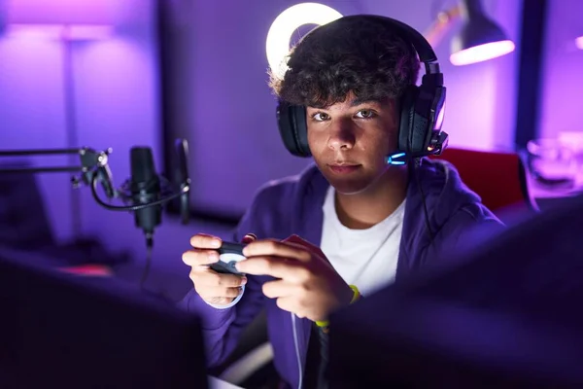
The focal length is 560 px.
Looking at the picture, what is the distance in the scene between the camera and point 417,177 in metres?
1.11

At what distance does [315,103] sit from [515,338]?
30.4 inches

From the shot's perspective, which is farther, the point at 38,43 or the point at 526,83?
the point at 38,43

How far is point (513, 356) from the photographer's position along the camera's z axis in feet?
0.83

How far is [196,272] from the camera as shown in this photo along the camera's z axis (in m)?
0.77

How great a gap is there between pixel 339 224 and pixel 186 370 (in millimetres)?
910

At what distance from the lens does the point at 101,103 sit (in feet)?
10.0

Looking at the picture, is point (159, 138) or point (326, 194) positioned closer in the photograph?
point (326, 194)

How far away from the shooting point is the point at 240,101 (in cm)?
255

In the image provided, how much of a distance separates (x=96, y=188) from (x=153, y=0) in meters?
1.93

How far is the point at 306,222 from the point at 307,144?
199mm

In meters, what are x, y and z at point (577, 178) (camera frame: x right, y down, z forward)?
(0.96, -0.05, 1.88)

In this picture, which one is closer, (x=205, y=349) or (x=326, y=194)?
(x=205, y=349)

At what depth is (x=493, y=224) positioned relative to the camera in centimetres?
97

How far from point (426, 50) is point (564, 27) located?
1.31 metres

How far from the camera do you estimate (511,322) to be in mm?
287

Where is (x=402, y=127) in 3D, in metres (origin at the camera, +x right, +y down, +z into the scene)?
(0.20, -0.12, 0.99)

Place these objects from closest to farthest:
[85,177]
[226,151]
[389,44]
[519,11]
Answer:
[389,44] → [85,177] → [519,11] → [226,151]

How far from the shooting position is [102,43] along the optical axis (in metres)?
2.99

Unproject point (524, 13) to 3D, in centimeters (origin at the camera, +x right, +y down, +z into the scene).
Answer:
(83, -64, 200)

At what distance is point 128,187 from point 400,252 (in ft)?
1.84

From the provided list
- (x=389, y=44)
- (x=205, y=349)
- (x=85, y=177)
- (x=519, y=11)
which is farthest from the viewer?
(x=519, y=11)

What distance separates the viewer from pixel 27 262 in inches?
14.2
